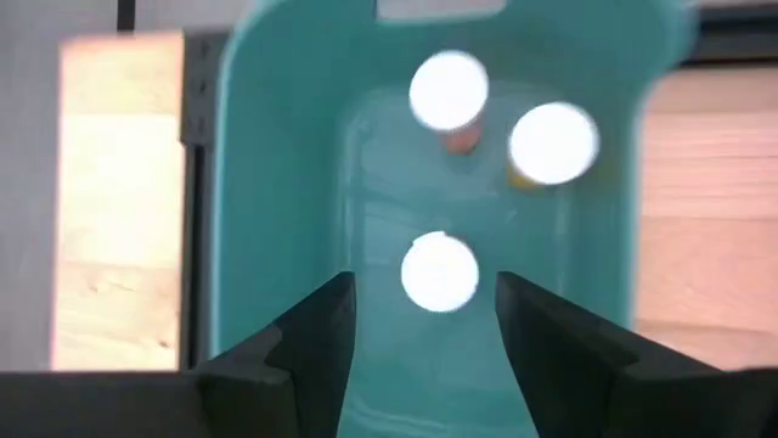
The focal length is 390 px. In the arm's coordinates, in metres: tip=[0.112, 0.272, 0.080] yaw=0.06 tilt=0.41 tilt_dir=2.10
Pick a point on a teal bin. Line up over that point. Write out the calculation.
Teal bin: pixel (342, 183)
Where the gripper would land: (436, 280)
Gap right in the picture ≈ -0.054 m
Gap up in the picture ≈ 0.041 m
Picture right, in the arm's axes = (cos(yaw), sin(yaw)) = (cos(0.06), sin(0.06)) = (0.998, 0.060)
Picture up, in the arm's axes = (-sin(yaw), cos(yaw)) = (-0.060, 0.998)
Move = gap right × picture right + gap up × picture up = -0.054 × (0.998, 0.060) + 0.041 × (-0.060, 0.998) = (-0.056, 0.038) m
Target = tip + move = (0.112, 0.272) + (-0.056, 0.038) = (0.056, 0.310) m
Length of the move = √((-0.056)² + 0.038²) = 0.068 m
Already lined up (within 0.02 m)? 0.068 ≥ 0.02, so no
